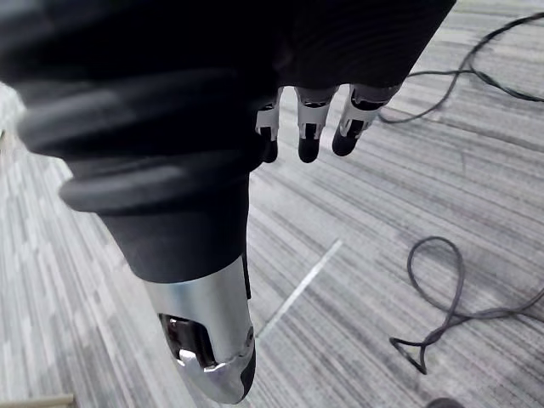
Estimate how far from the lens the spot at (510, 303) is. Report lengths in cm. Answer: It's roughly 36.5cm from the lens.
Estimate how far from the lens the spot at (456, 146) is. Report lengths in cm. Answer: It's roughly 51.0cm from the lens.
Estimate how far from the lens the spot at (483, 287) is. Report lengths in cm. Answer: It's roughly 38.8cm from the lens.
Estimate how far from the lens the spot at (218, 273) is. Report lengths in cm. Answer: It's roughly 6.5cm from the lens.
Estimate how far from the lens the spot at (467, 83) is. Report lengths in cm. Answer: It's roughly 56.5cm from the lens.
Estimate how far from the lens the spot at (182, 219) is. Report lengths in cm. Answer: It's roughly 5.5cm from the lens.
